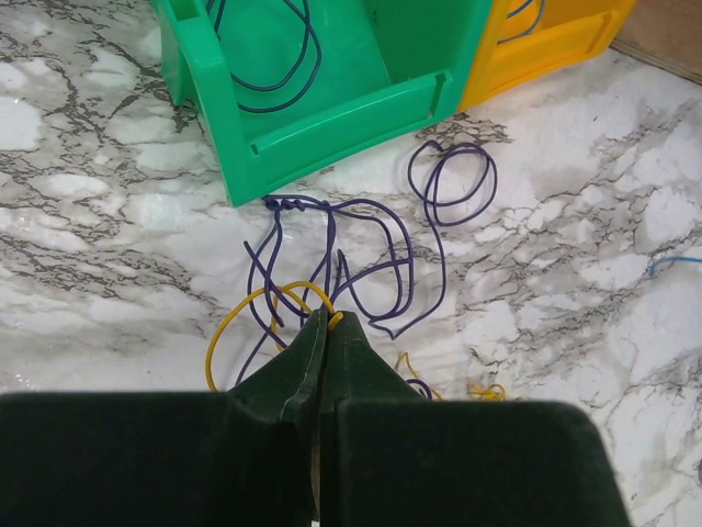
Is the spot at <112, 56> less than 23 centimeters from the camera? yep
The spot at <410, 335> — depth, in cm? 24.8 centimeters
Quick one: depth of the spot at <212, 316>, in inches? 8.0 inches
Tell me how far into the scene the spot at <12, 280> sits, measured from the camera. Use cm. 17.0 centimeters
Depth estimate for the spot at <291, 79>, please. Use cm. 20.6 centimeters
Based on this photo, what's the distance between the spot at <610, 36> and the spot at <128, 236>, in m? 0.280 meters
